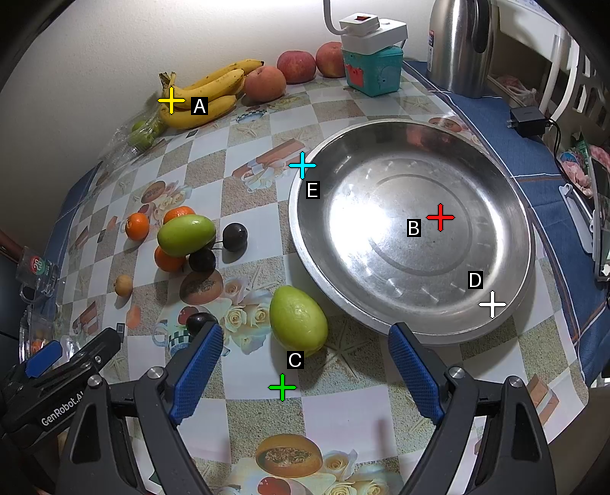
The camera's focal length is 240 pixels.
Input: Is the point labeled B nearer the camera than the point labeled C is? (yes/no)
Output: No.
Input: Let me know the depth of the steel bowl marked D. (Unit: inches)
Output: It's roughly 5.6 inches from the lens.
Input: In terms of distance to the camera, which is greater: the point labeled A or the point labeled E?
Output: I'd go with the point labeled A.
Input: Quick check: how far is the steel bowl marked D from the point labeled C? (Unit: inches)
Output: That's roughly 7.2 inches.
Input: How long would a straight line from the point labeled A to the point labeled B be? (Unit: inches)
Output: ~18.6 inches
